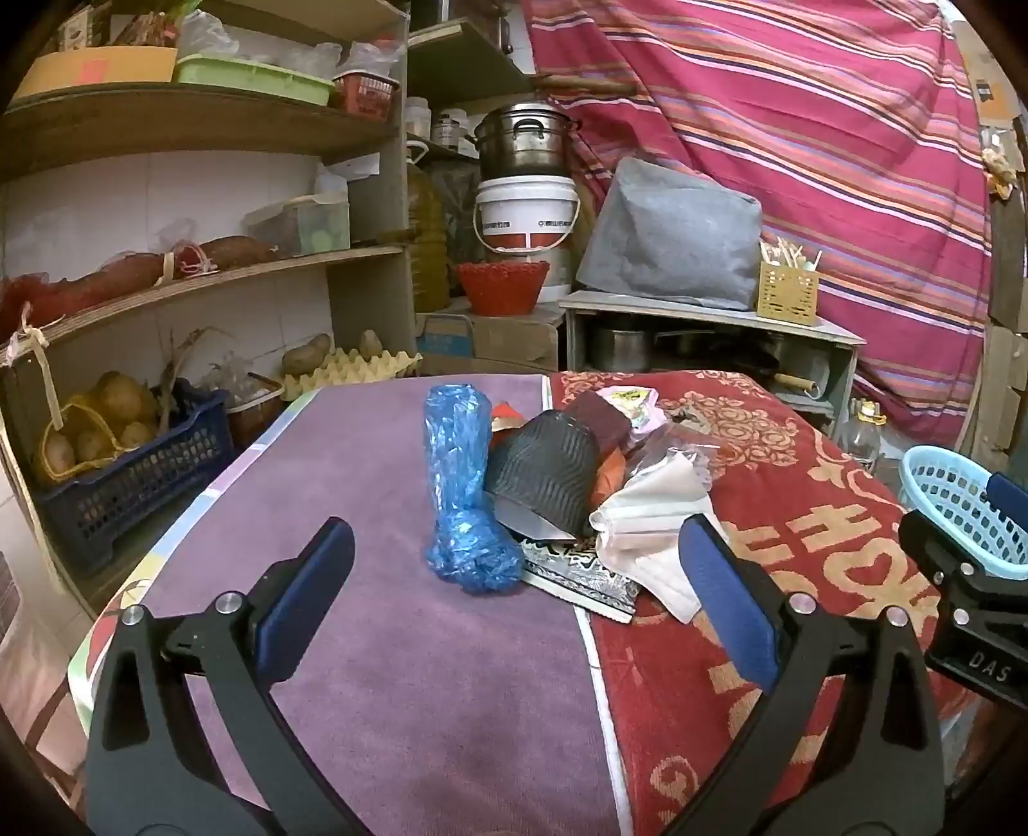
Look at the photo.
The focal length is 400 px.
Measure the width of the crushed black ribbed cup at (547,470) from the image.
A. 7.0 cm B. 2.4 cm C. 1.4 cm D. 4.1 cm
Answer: A.
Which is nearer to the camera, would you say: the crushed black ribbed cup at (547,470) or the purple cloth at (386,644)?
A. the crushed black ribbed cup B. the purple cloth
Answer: B.
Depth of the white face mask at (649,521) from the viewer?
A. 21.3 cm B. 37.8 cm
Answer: A.
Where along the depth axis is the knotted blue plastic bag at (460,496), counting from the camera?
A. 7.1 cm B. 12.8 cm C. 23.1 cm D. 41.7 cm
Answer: C.
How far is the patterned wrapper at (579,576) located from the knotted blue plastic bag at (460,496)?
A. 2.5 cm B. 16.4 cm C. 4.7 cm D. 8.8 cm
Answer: D.
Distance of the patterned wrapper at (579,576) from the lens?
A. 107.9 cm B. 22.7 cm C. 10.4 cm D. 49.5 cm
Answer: B.
